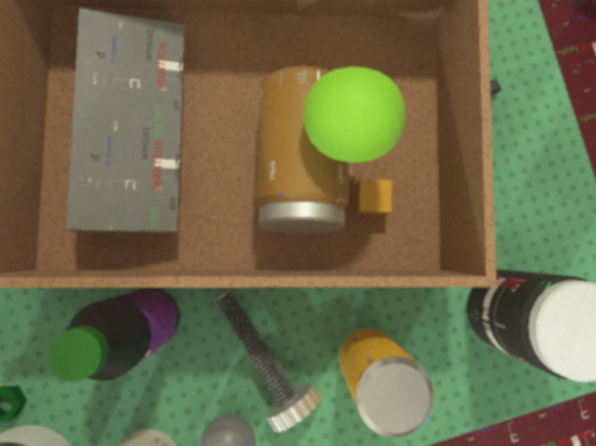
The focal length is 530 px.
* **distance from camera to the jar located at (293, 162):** 40.4cm
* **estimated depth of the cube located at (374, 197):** 46.5cm
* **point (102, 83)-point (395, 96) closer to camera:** Point (395, 96)
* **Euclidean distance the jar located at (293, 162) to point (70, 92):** 23.7cm
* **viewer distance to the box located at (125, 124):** 44.2cm
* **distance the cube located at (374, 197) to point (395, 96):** 12.6cm
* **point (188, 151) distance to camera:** 49.3cm
